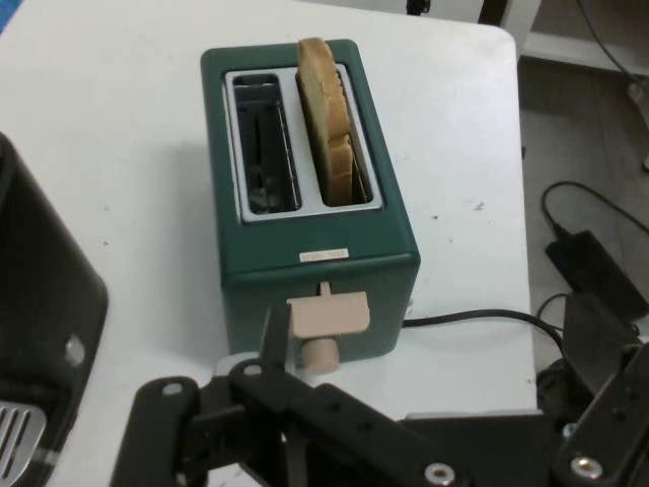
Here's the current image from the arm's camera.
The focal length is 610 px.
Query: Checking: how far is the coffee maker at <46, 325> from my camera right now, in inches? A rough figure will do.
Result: 16 inches
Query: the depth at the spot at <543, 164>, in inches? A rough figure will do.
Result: 57 inches
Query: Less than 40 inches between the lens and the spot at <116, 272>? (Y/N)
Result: Y
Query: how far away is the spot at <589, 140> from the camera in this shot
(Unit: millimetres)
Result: 1492 millimetres
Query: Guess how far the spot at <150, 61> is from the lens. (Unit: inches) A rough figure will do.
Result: 27 inches
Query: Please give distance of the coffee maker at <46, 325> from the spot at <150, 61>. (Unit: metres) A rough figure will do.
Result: 0.38 metres
